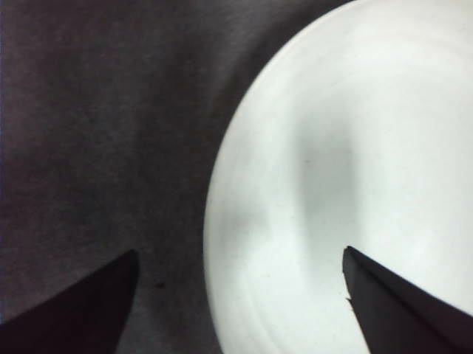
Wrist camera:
Operator question: how far should I jog the arm left/right and up/down to center on the white plate @ (355, 148)?
Answer:
53 mm to the right and 28 mm up
Ignoring left-right and up-down, how far ahead of the fingers along the tool axis is the white plate @ (355, 148)?
Answer:
Approx. 49 mm
